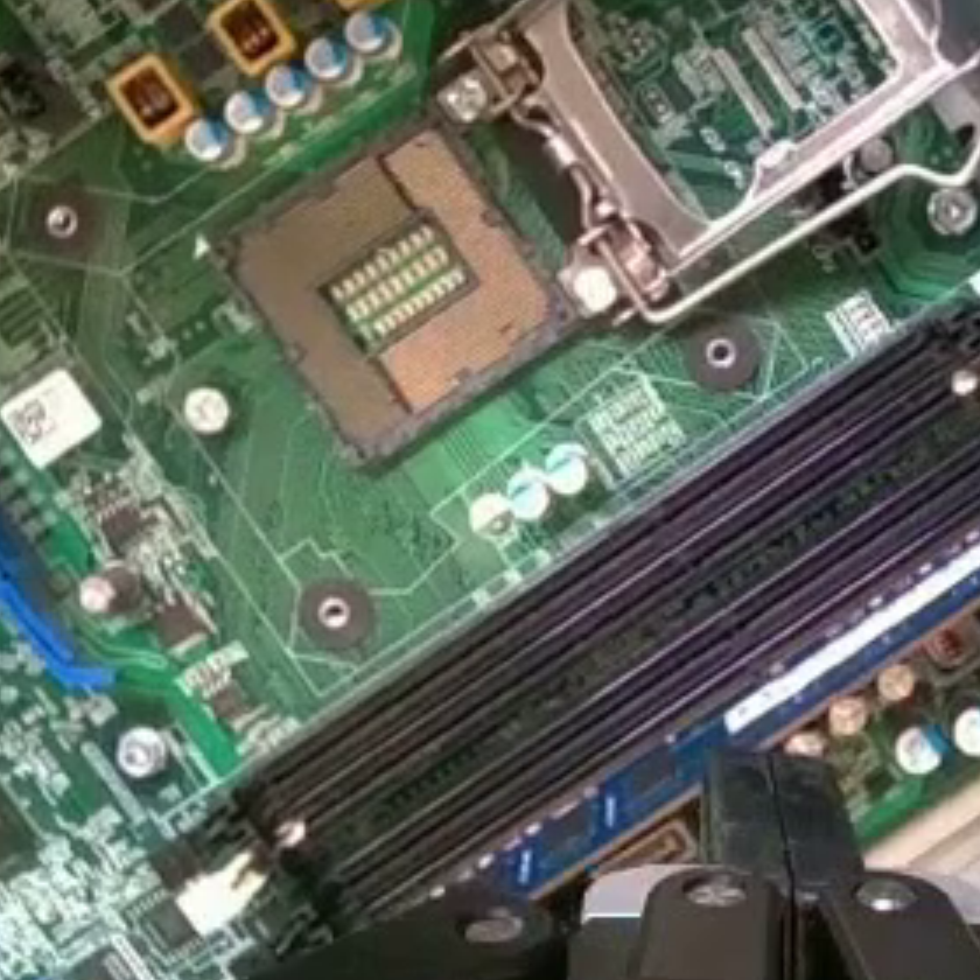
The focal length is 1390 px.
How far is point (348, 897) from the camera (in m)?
0.22
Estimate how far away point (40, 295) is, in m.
0.22
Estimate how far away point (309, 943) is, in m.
0.21
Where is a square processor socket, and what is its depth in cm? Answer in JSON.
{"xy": [393, 278], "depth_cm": 21.9}
